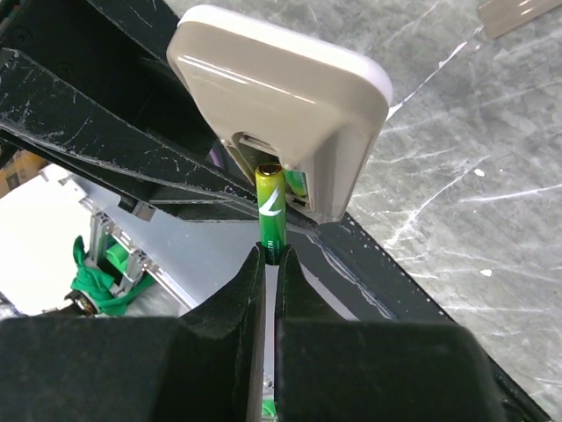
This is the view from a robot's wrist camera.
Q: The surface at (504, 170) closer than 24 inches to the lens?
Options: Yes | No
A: Yes
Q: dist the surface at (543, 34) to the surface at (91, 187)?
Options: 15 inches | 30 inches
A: 30 inches
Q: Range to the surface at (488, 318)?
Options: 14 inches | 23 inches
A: 14 inches
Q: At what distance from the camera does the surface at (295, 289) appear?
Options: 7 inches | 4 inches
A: 4 inches
